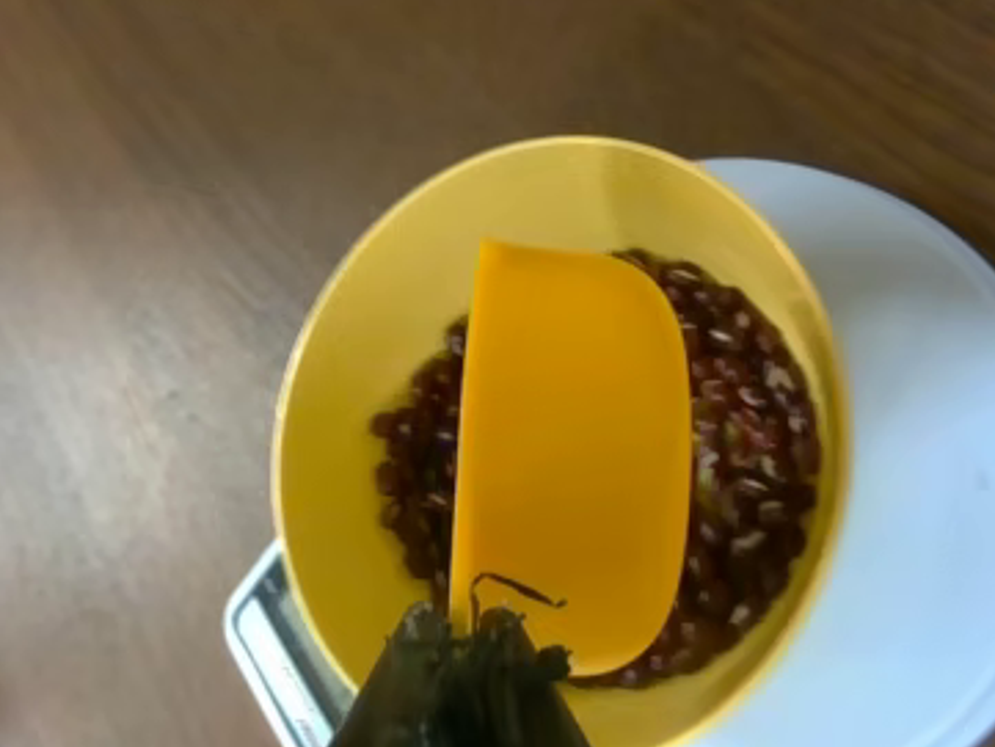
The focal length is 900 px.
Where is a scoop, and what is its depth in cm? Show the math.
Position in the image: (574, 379)
Edge pixels: (460, 453), (686, 468)
Size in pixels = √((686 - 460)² + (468 - 453)²) = 226 px
Real size ≈ 2.9 cm
Depth = focal length · real size / size in pixels = 900 · 2.9 / 226 = 11.5 cm
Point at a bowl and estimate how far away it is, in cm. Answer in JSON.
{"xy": [569, 191], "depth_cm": 18.9}
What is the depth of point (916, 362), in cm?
17.6
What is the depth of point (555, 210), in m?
0.195
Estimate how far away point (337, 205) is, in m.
0.318
